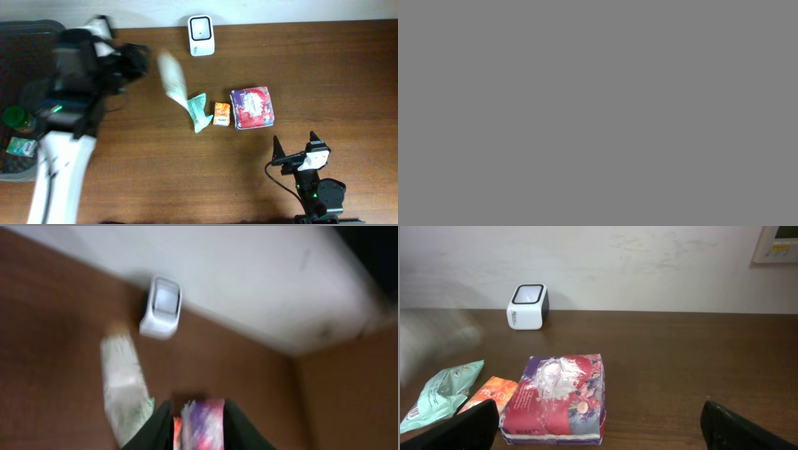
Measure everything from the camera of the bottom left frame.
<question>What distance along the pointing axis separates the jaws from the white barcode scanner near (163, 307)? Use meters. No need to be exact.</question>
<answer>0.42 m.</answer>
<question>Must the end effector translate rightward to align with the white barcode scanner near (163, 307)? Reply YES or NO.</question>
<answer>NO.</answer>
